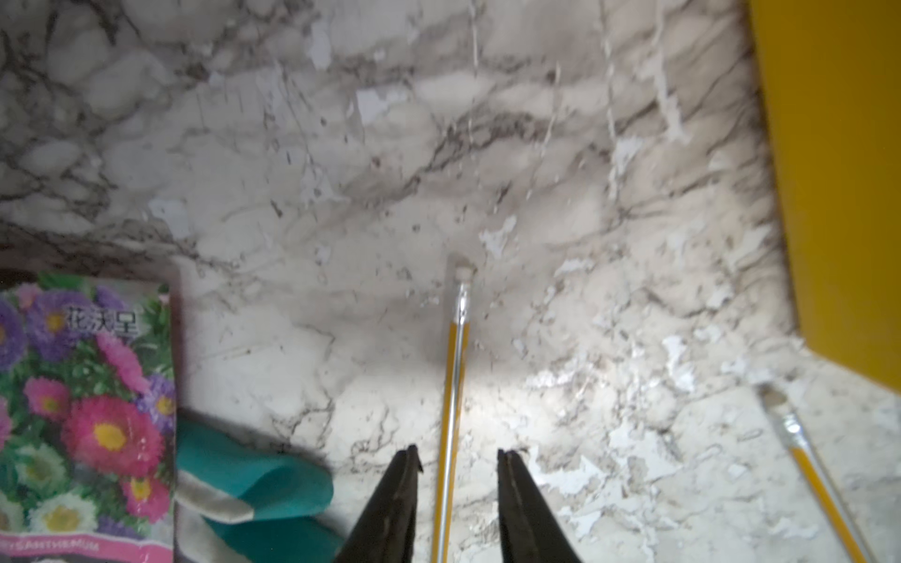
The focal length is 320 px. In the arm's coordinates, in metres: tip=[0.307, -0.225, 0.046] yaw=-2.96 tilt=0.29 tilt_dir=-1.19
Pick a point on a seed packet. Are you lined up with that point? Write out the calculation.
Seed packet: at (86, 348)
Going straight down, the gripper lands at: (459, 404)
Offset right in the picture ~ -0.140 m
Offset up in the picture ~ 0.026 m
Picture right, in the arm's axes = (cos(yaw), sin(yaw)) = (cos(-2.96), sin(-2.96)) = (-0.984, -0.181)
Picture up, in the arm's axes = (-sin(yaw), cos(yaw)) = (0.181, -0.984)
Move = offset right * picture right + offset up * picture up = -0.140 * (-0.984, -0.181) + 0.026 * (0.181, -0.984) = (0.142, 0.000) m
Target = tip + move = (0.307, -0.225) + (0.142, 0.000) = (0.449, -0.225) m
Length of the move = sqrt(0.142**2 + 0.000**2) = 0.142 m
Lined up (within 0.02 m)? 0.142 >= 0.02, so no
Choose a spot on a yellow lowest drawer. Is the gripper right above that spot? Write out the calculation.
Yellow lowest drawer: at (827, 43)
Going straight down, the gripper lands at: (459, 404)
Offset right in the picture ~ 0.085 m
Offset up in the picture ~ 0.104 m
Picture right, in the arm's axes = (cos(yaw), sin(yaw)) = (cos(-2.96), sin(-2.96)) = (-0.984, -0.181)
Picture up, in the arm's axes = (-sin(yaw), cos(yaw)) = (0.181, -0.984)
Move = offset right * picture right + offset up * picture up = 0.085 * (-0.984, -0.181) + 0.104 * (0.181, -0.984) = (-0.065, -0.118) m
Target = tip + move = (0.307, -0.225) + (-0.065, -0.118) = (0.242, -0.343) m
Length of the move = sqrt((-0.065)**2 + (-0.118)**2) = 0.135 m
Lined up (within 0.02 m)? 0.135 >= 0.02, so no
